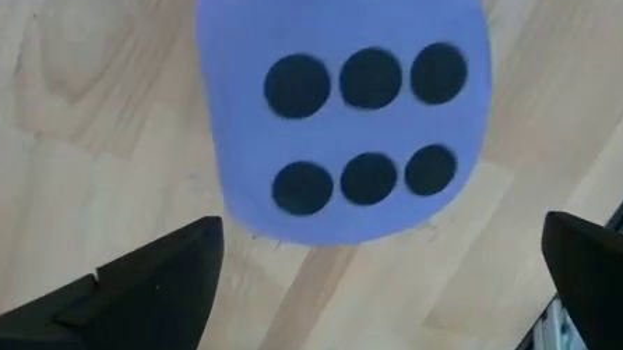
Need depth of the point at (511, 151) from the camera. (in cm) 22.9 centimetres.
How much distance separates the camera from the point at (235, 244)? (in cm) 21.7 centimetres.
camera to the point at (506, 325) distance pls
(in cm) 29.8 centimetres.
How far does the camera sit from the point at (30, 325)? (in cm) 6.2 centimetres.
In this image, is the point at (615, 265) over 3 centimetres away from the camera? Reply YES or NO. YES.
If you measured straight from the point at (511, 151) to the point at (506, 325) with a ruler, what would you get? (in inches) 5.3 inches.
